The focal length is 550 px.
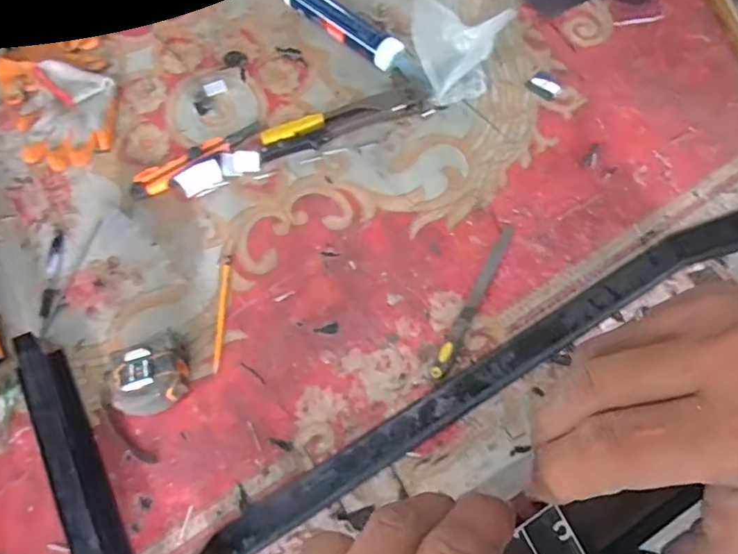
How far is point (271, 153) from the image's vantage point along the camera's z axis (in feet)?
2.58

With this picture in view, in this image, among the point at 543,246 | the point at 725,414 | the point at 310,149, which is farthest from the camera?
the point at 310,149

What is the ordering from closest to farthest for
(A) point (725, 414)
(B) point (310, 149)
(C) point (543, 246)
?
(A) point (725, 414), (C) point (543, 246), (B) point (310, 149)

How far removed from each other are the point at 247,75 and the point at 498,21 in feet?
1.26

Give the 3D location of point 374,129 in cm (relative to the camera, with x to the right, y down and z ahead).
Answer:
(0.8, -21.2, 78.8)

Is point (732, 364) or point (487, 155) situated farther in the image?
point (487, 155)

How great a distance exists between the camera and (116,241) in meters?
0.75

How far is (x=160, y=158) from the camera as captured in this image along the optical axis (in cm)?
80.3

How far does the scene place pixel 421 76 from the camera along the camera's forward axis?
0.81 metres

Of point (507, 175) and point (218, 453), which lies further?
point (507, 175)

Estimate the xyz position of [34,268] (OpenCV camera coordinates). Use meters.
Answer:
(-0.438, -0.012, 0.740)

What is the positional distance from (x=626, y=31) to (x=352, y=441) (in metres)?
0.74

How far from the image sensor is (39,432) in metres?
0.64

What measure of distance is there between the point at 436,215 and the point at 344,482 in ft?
1.16

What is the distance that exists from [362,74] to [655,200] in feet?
1.50

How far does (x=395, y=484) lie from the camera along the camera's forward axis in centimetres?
59.7

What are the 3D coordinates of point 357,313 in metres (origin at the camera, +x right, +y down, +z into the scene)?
(-0.013, 0.045, 0.686)

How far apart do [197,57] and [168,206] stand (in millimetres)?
274

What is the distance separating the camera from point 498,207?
28.92 inches

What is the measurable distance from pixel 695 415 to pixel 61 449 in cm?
64.3

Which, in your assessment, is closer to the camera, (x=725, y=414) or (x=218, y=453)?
(x=725, y=414)

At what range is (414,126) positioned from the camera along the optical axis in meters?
0.79

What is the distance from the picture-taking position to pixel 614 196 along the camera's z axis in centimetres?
72.0
